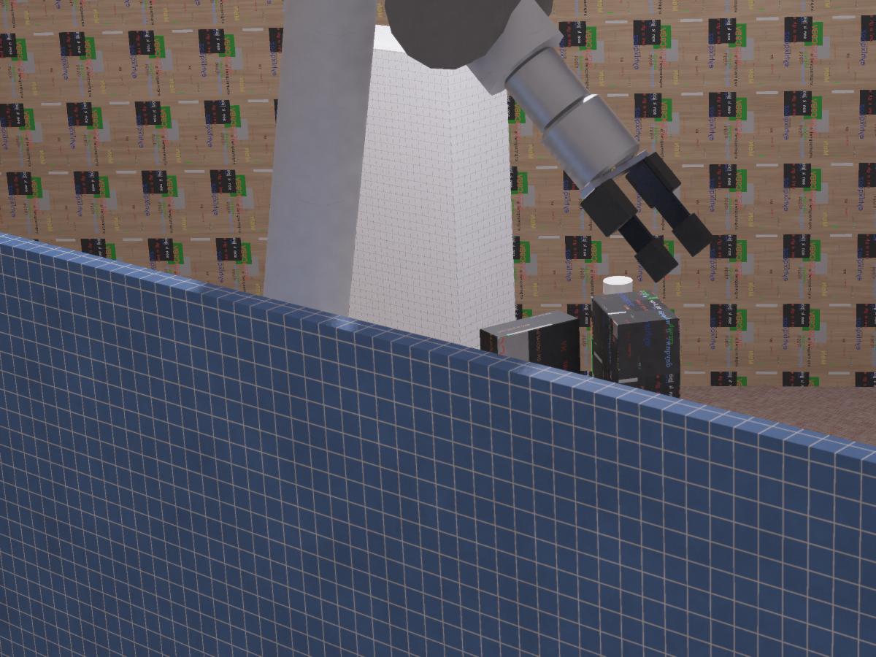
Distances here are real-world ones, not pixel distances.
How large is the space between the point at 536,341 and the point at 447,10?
0.44 metres

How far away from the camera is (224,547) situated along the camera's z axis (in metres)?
1.50

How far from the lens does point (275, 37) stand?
14.580 feet

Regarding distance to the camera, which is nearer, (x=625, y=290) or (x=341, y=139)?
(x=341, y=139)

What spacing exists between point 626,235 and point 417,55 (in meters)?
0.21

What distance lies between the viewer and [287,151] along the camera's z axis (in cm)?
173.7

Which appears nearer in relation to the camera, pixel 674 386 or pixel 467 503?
pixel 467 503

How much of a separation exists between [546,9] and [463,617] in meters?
0.55

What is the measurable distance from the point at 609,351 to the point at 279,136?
428mm

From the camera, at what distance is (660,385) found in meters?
1.98

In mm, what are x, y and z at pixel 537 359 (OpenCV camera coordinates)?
(93, 29, 1969)

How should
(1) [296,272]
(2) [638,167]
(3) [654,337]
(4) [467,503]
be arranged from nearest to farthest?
(4) [467,503] → (2) [638,167] → (1) [296,272] → (3) [654,337]

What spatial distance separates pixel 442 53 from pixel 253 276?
9.939ft

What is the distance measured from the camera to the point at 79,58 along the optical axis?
14.829 ft

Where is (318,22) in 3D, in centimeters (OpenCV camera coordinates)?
(-9.5, -24.4, 168.5)

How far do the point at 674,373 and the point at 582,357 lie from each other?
102.17 inches

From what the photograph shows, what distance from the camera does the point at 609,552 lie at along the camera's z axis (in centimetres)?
124.8

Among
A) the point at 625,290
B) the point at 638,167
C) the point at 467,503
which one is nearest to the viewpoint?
the point at 467,503

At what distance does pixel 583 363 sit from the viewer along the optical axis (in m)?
4.58

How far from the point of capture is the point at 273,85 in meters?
4.48

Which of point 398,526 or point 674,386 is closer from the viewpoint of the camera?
point 398,526

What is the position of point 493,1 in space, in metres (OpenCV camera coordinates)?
(0.042, -0.246, 1.589)

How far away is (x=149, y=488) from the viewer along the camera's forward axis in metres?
1.54
